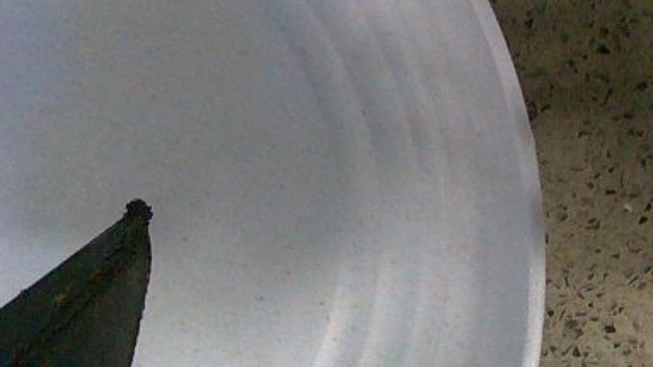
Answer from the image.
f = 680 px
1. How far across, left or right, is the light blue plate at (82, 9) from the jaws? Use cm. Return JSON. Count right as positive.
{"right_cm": -7}
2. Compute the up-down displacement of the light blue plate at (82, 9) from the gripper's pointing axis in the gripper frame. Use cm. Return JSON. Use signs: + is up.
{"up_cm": 1}
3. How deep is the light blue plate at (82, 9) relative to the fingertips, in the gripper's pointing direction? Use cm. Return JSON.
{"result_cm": 6}
